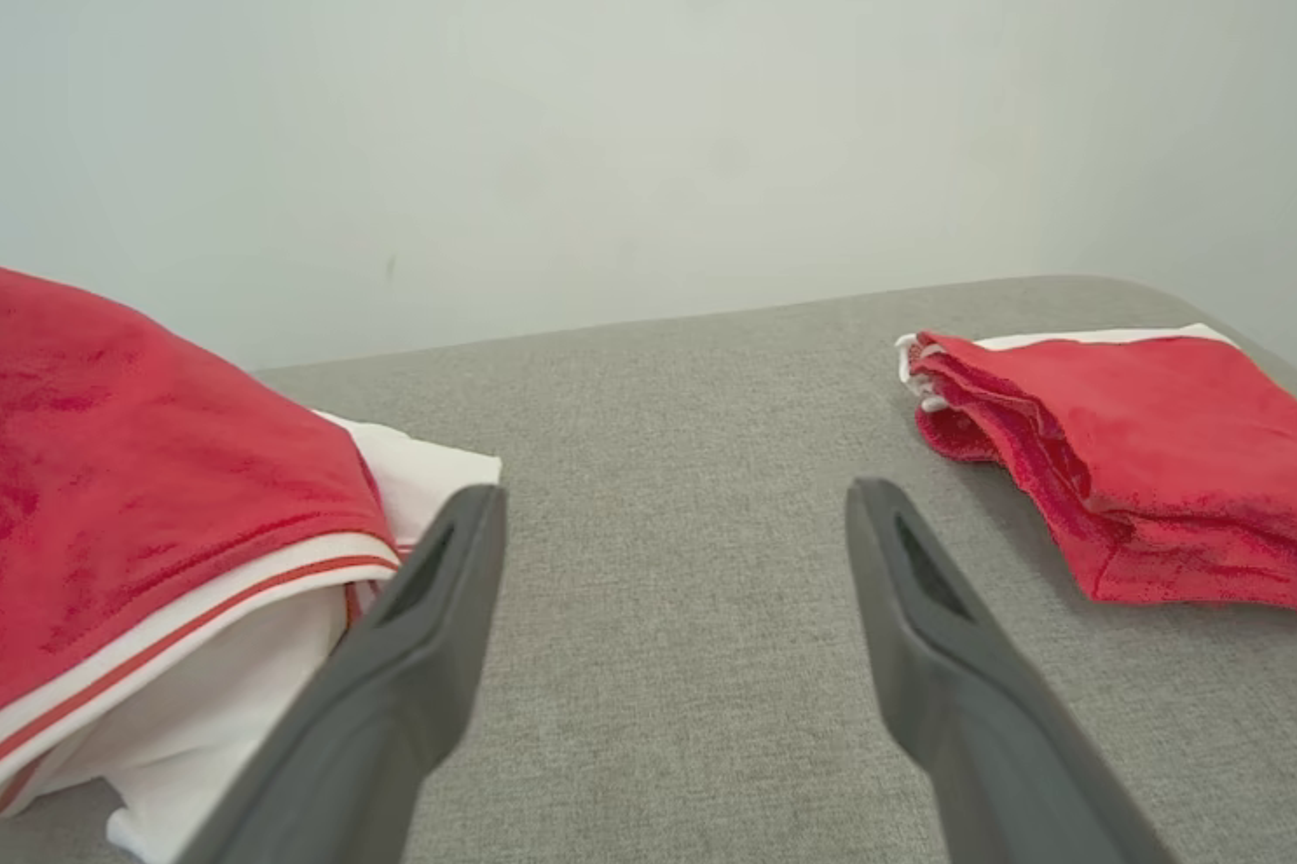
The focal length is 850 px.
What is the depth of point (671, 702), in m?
0.24
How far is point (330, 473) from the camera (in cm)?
24.6
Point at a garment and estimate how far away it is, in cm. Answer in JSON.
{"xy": [119, 547], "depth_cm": 21.0}
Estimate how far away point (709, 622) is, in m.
0.27
